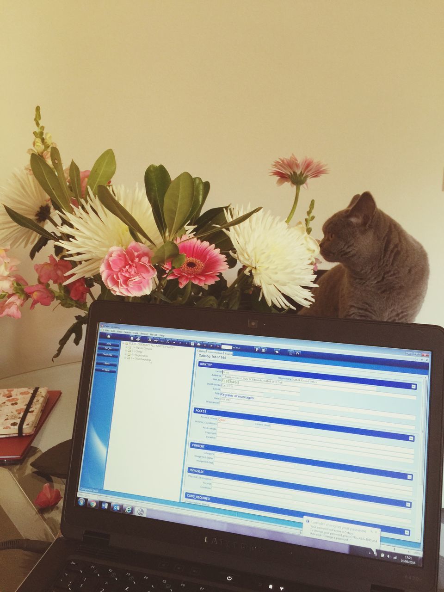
the green leaf at 157,193 max extent (cm)	8.4
deeper object, the white chrysanthemum at 105,229 vs the grey cat at 370,267	grey cat
depth to the green leaf at 157,193 (cm)	67.0
